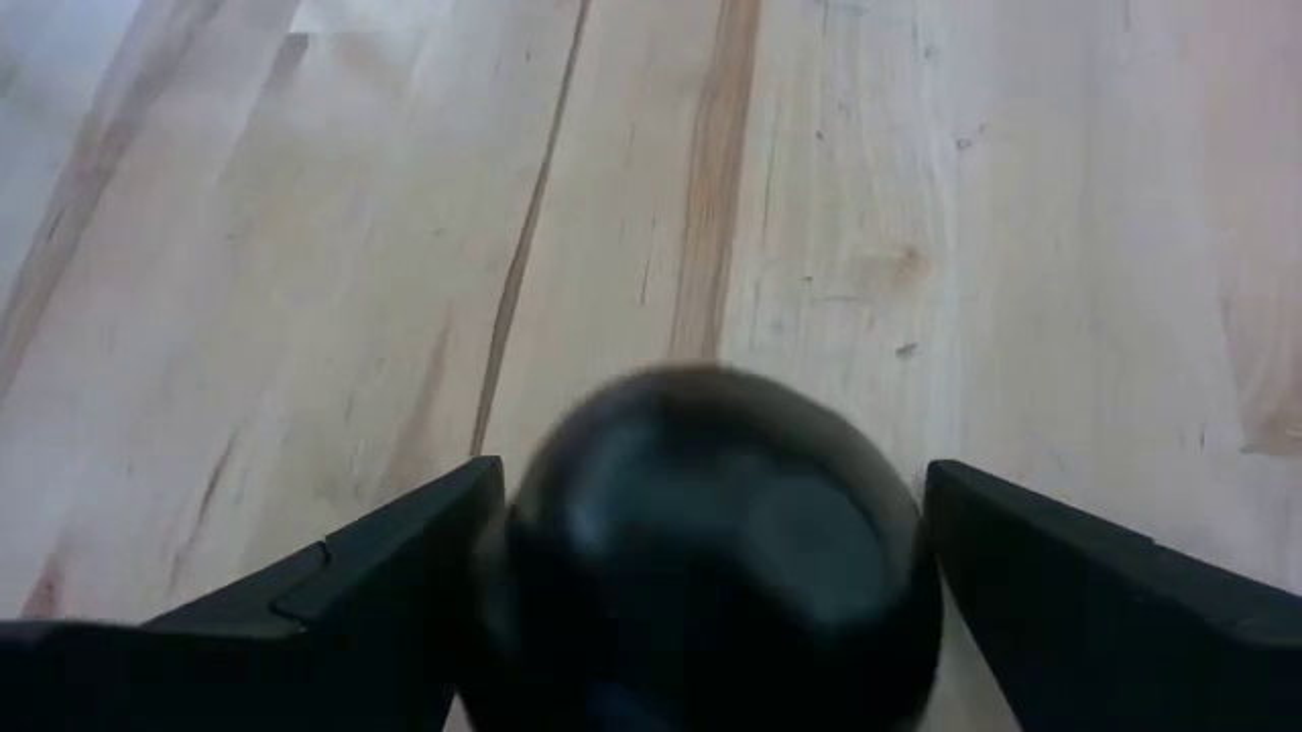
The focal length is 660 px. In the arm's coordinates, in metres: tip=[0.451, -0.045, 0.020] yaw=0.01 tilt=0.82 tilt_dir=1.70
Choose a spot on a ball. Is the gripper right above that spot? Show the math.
Ball: pixel (702, 550)
Where the gripper would land: (717, 486)
Error right in the picture: about 0.000 m
Error up in the picture: about -0.018 m
Picture right, in the arm's axes = (cos(yaw), sin(yaw)) = (cos(0.01), sin(0.01)) = (1.000, 0.010)
Picture up, in the arm's axes = (-sin(yaw), cos(yaw)) = (-0.010, 1.000)
Move = error right * picture right + error up * picture up = 0.000 * (1.000, 0.010) + (-0.018) * (-0.010, 1.000) = (0.000, -0.018) m
Goal = tip + move = (0.451, -0.045) + (0.000, -0.018) = (0.451, -0.063) m
Distance to move = sqrt(0.000^2 + (-0.018)^2) = 0.018 m
Lined up (within 0.02 m)? 0.018 < 0.02, so yes
